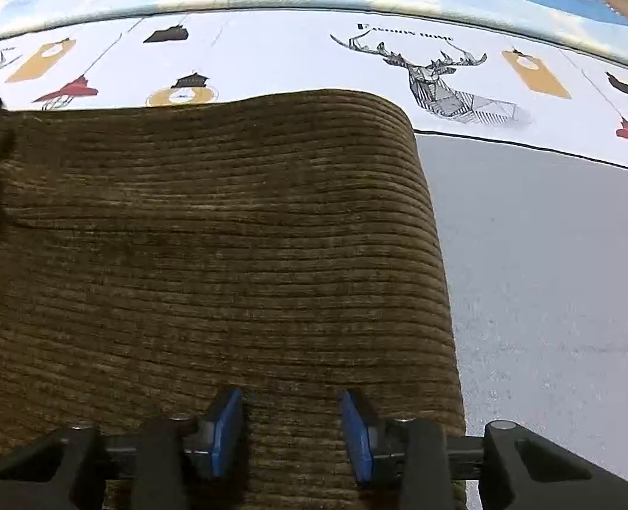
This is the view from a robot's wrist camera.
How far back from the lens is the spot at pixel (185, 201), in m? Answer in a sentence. The z-distance from the camera to the spot at pixel (185, 201) is 0.226 m.
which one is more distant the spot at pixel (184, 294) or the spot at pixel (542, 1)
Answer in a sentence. Looking at the spot at pixel (184, 294) and the spot at pixel (542, 1), the one further back is the spot at pixel (542, 1).
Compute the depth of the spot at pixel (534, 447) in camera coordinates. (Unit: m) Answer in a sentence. Seen from the camera, the spot at pixel (534, 447) lies at a depth of 0.079 m.
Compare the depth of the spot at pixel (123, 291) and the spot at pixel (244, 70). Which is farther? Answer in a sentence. As for the spot at pixel (123, 291) and the spot at pixel (244, 70), the farther away is the spot at pixel (244, 70).
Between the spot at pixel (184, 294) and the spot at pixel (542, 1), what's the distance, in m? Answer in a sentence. The distance separating the spot at pixel (184, 294) and the spot at pixel (542, 1) is roughly 1.002 m.
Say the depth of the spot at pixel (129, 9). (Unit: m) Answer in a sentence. The spot at pixel (129, 9) appears at a camera distance of 0.566 m.
